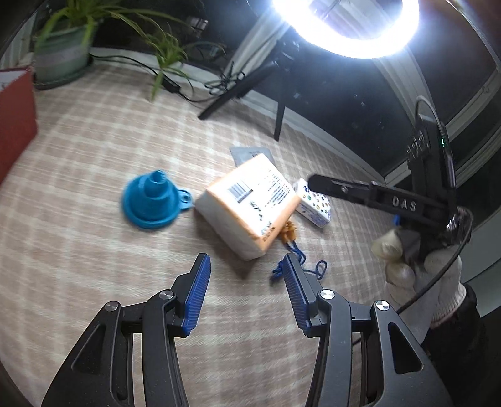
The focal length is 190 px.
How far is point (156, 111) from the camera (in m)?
0.250
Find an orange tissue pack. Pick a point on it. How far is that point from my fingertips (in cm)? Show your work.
Where the fingertips would meet: pixel (246, 258), depth: about 13.1 cm
Orange tissue pack: pixel (247, 203), depth: about 19.0 cm
Ahead = object depth - fingertip depth = 19.0 - 13.1 = 5.9 cm
Right of the fingertips: about 0.0 cm
Down from the fingertips: about -3.9 cm
Distance = sqrt(ahead^2 + right^2 + down^2) = sqrt(5.9^2 + 0.0^2 + (-3.9)^2) = 7.1 cm
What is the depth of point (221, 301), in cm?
17.0
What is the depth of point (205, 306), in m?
0.159
